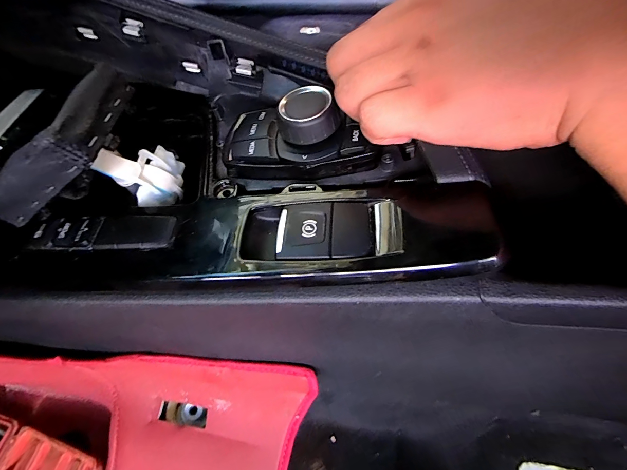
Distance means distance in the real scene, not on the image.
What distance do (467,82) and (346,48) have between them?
0.240 feet

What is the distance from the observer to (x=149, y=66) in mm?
266

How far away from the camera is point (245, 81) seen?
0.253 m

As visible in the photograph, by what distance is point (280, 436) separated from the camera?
0.293 m

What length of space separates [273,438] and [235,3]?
896 mm

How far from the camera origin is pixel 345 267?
0.158 metres

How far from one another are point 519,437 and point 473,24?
374 millimetres

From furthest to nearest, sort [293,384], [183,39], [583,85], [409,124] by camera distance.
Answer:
[293,384] → [183,39] → [409,124] → [583,85]

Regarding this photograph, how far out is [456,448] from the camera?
32.8 cm

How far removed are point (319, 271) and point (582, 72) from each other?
0.431ft

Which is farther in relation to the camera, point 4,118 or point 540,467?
point 540,467

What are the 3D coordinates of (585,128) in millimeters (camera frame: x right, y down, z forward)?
(108, -43, 122)

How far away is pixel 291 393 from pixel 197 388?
9.8cm

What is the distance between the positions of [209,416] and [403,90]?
33.4cm

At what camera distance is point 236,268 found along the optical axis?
0.170 metres

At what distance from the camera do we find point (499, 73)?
0.122 m

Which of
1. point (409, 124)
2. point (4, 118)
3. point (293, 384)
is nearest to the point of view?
point (409, 124)

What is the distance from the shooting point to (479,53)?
125 mm

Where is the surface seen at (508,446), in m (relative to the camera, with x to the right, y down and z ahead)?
(0.197, 0.215, 0.311)

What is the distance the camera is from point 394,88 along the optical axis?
0.147 metres

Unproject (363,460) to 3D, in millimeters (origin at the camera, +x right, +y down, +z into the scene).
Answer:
(56, 252, 342)

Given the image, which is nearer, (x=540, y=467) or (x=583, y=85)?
(x=583, y=85)

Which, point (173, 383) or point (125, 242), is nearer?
point (125, 242)
